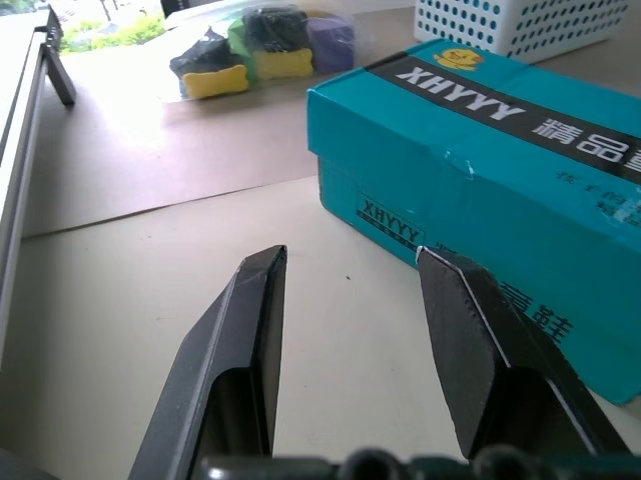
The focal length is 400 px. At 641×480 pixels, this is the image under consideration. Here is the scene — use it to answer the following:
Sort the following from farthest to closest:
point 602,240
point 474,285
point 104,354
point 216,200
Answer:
point 216,200 > point 104,354 > point 602,240 > point 474,285

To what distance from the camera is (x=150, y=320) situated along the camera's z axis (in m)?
0.237

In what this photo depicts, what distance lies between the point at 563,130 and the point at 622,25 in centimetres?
46.6

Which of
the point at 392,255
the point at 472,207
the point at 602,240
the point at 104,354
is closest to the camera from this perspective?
the point at 602,240

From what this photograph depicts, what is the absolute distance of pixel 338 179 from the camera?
0.868 feet

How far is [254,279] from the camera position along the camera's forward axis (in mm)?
76

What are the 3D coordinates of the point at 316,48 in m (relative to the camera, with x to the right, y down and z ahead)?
(-0.002, -0.210, 0.421)

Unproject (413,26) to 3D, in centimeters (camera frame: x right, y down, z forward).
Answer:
(12.8, -29.2, 52.4)

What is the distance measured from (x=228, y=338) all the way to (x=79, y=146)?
1.289 feet

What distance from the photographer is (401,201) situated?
0.225m

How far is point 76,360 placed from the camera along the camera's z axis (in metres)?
0.221

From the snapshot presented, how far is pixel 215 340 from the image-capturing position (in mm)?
65

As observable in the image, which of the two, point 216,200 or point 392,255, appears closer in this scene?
point 392,255

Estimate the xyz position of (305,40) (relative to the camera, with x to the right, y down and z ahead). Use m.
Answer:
(-0.013, -0.215, 0.415)

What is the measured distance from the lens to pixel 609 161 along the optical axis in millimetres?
175

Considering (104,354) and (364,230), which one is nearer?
(104,354)

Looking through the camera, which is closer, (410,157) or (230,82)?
(410,157)

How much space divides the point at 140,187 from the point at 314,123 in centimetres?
16.9

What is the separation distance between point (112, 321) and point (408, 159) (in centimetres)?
19.9

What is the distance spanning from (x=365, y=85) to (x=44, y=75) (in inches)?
13.33

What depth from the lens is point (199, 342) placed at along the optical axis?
6.7cm

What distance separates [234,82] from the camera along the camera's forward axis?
40.9 centimetres

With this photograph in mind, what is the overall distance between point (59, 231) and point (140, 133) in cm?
13.6
